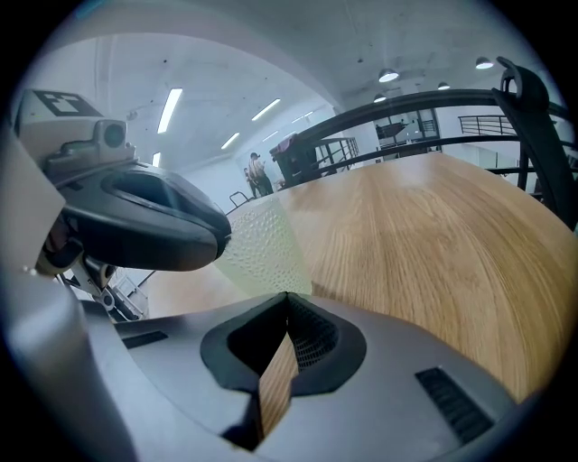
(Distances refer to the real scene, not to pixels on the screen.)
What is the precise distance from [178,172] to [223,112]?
301.8 cm

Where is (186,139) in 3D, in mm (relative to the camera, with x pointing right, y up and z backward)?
(-3449, 2942, -3425)

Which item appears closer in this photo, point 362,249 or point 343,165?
point 362,249

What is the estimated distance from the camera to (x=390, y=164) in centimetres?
41.7

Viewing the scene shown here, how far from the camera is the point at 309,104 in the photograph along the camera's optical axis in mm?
3857

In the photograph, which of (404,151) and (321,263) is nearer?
(321,263)

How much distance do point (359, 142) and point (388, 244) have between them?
7021 millimetres

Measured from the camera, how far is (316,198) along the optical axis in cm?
40.6

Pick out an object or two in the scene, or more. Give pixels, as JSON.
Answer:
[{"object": "cup", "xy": [263, 249]}]

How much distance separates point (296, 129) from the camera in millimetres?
4520

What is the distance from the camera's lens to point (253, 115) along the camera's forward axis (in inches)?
168.12

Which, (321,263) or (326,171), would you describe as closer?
(321,263)

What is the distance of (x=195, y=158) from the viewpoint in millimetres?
4583

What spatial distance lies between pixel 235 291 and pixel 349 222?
22.1cm

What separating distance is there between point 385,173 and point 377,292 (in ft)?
1.331

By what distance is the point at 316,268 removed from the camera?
170 mm

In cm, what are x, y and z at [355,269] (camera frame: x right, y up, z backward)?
(7.5, -4.8, -14.3)

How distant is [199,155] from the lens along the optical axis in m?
4.614
